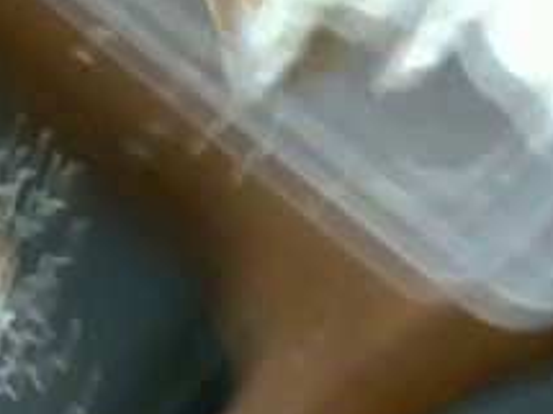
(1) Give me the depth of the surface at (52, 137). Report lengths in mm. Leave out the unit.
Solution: 307
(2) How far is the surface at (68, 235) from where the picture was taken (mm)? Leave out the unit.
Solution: 307
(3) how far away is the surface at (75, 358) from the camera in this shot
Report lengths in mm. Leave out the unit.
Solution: 308
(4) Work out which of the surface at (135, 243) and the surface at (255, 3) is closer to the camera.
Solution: surface at (255, 3)
